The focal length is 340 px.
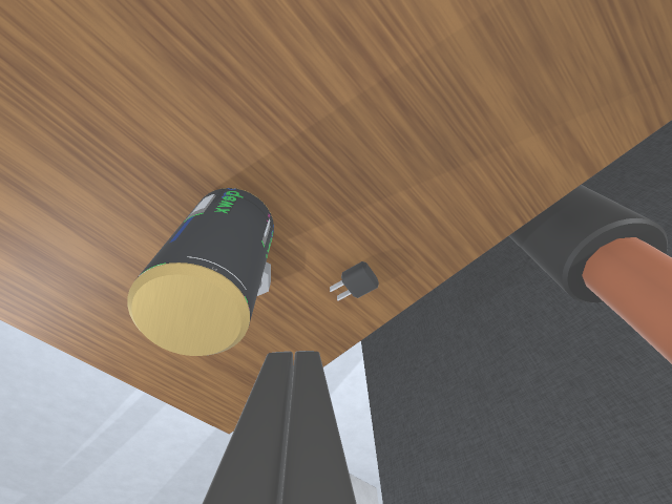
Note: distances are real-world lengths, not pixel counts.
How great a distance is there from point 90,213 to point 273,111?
0.579ft

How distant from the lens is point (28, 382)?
1.371 metres

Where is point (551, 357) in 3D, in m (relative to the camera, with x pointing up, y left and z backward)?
(-0.167, -0.342, -0.543)

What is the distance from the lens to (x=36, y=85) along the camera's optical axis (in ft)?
0.774

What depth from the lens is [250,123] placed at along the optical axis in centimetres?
25.3

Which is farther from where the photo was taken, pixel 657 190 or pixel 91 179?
pixel 657 190

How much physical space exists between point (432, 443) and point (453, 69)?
0.589 meters

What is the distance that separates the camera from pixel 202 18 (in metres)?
0.220

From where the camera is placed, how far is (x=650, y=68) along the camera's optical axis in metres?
0.244

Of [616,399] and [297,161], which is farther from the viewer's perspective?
[616,399]

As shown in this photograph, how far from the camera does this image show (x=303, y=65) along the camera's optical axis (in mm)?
236

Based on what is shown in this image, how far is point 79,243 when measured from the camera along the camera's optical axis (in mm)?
298

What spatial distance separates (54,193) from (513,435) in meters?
0.634

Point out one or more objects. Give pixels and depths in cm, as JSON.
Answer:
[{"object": "charger", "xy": [357, 280], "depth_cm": 30.8}, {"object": "can", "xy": [205, 276], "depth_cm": 17.6}]

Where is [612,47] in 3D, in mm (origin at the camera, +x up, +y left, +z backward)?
(141, -191, -237)

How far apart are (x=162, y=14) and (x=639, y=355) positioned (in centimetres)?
64.6

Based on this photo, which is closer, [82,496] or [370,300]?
[370,300]

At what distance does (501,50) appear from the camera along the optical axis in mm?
235
